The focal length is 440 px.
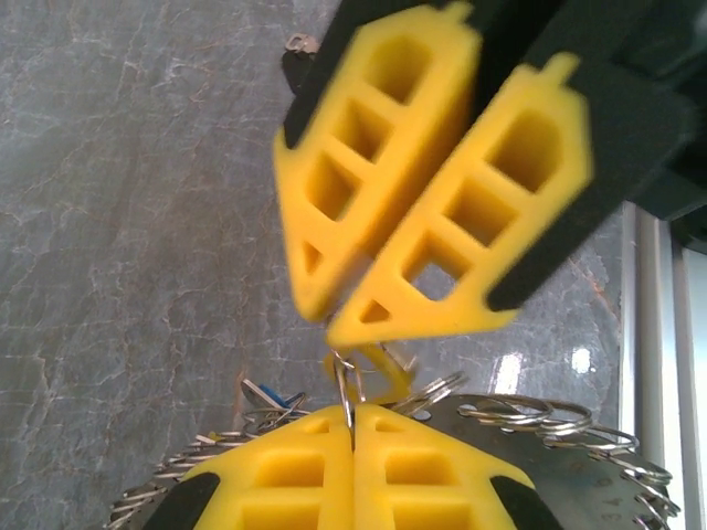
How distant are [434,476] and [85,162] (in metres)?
0.275

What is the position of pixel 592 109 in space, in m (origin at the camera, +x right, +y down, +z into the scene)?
(0.036, -0.023, 0.064)

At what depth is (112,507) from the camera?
0.181 meters

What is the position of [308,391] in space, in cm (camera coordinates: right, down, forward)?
(-1.9, 6.2, 21.4)

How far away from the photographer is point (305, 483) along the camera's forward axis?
0.073 m

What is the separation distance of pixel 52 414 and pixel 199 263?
0.097 meters

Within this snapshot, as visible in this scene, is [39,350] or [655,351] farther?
[655,351]

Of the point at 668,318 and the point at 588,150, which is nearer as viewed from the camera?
the point at 588,150

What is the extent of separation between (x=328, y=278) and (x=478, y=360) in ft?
0.563

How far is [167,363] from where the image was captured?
8.34 inches

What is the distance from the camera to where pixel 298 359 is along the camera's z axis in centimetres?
22.1

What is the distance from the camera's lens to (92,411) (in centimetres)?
19.8

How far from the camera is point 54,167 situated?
0.257 m

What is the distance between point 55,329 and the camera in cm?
21.3

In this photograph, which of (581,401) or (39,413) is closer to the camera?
(39,413)

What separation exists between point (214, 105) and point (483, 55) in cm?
26.3

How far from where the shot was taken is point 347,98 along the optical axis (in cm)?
7.9

